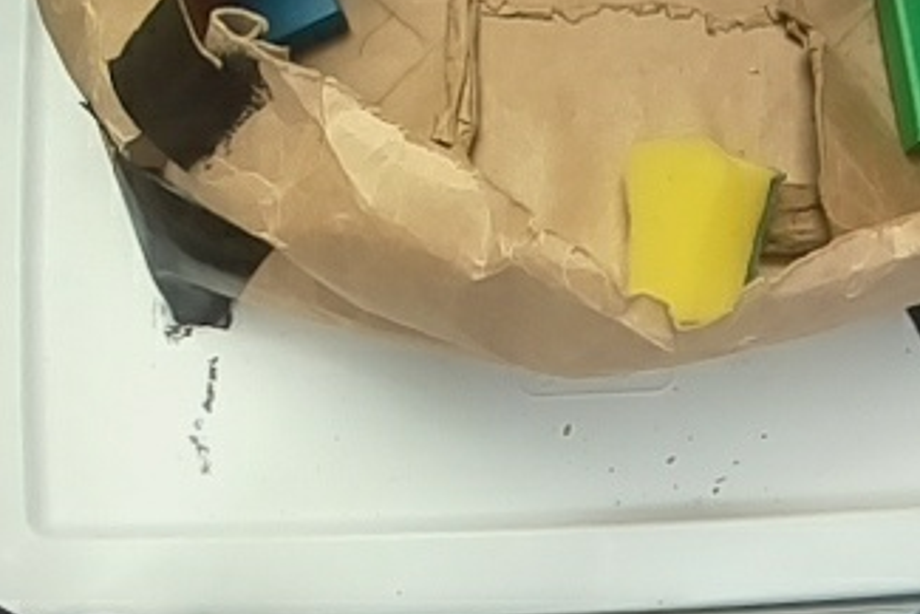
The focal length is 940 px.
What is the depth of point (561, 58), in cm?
30.2
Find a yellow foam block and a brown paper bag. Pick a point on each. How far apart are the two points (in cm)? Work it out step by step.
Yellow foam block: at (700, 196), depth ≈ 26.1 cm
Brown paper bag: at (423, 168), depth ≈ 17.3 cm
Gap across the image ≈ 7.1 cm
Depth gap = 26.1 − 17.3 = 8.8 cm
Distance = √(gap across the image² + depth gap²) = √(7.1² + 8.8²) = 11.3 cm
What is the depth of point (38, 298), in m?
0.300
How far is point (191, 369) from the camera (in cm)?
29.7
